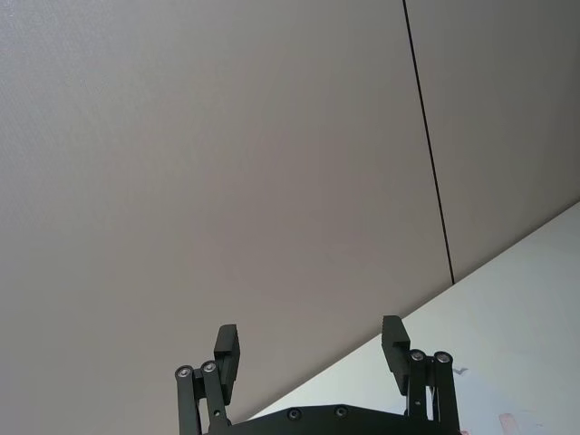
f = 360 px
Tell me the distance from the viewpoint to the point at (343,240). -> 45.6 cm
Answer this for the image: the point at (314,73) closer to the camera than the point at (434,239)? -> yes
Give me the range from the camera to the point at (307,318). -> 44.9 cm
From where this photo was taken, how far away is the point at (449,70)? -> 49.3 cm
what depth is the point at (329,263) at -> 45.2 cm
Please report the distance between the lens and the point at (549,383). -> 32.2 cm
